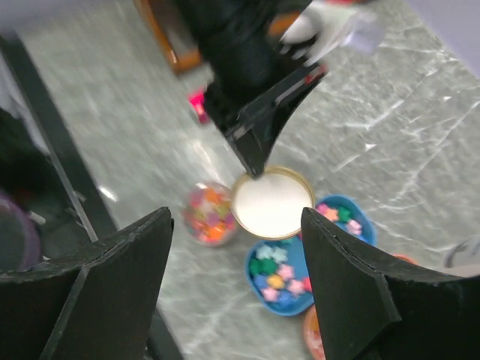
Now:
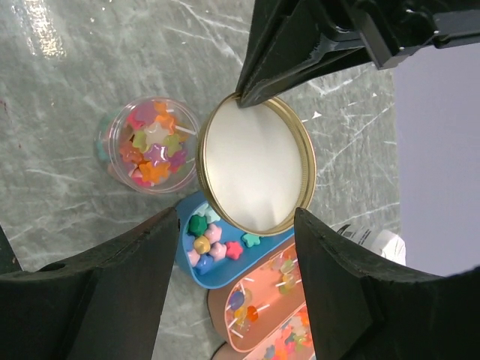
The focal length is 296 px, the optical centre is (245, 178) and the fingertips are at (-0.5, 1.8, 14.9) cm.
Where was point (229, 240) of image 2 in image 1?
[303, 276]
